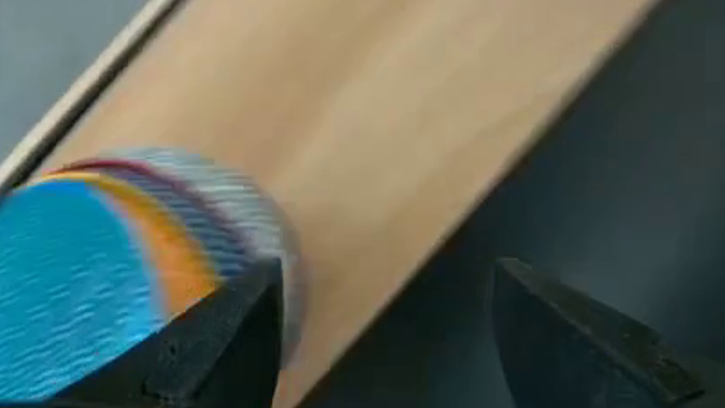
- lens-to-point (x=412, y=40) distance: 12.7 inches
- more distant: point (x=330, y=120) or point (x=40, y=87): Point (x=40, y=87)
- closer to camera (point (x=231, y=78) vs point (x=11, y=71)): Point (x=231, y=78)
- depth reading for point (x=576, y=100): 13.7 inches
- depth of point (x=89, y=112): 13.3 inches
